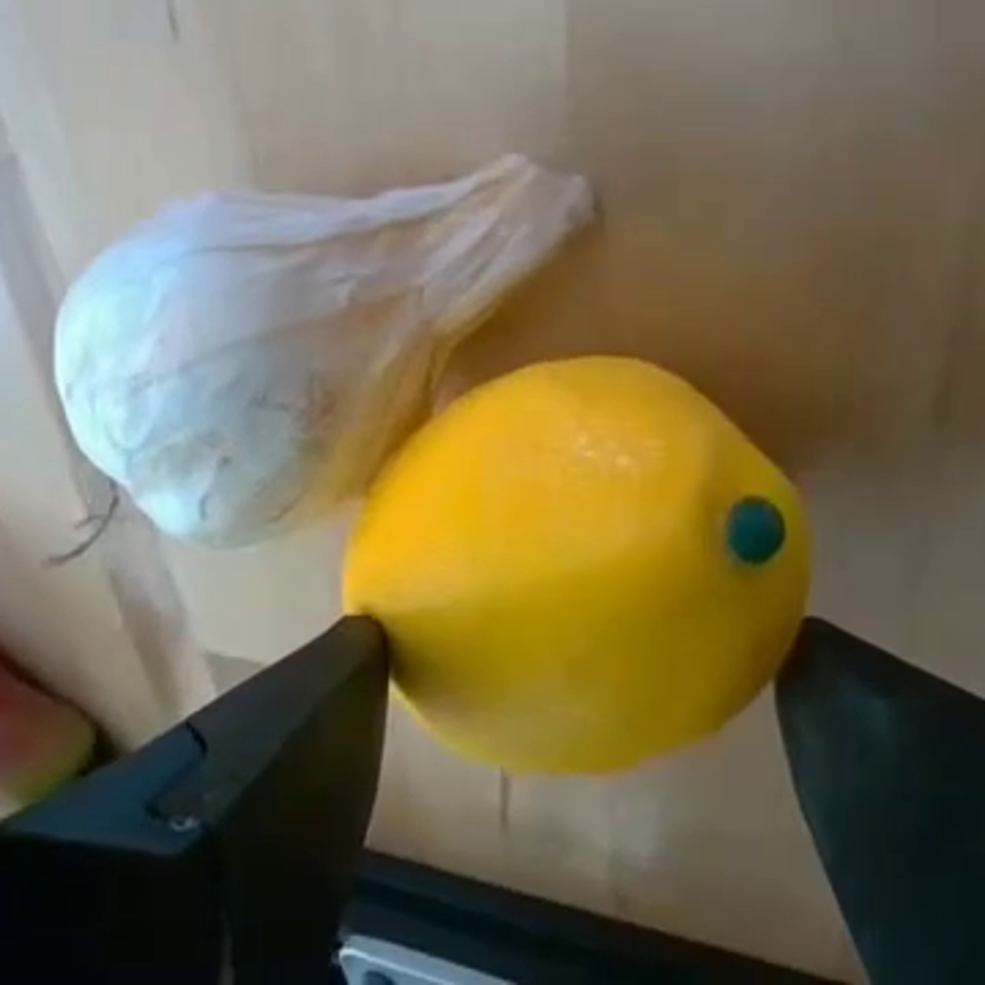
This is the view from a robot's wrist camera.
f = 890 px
To decrease the gap between the yellow lemon and the garlic bulb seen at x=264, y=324 by moving only the yellow lemon, do I sweep it right or left in the image?
left
Which side edge of the image is the garlic bulb not nearer to than the yellow lemon, left or right?
right
If the image is read out row by row starting from the top, is the garlic bulb reached before the yellow lemon?
yes
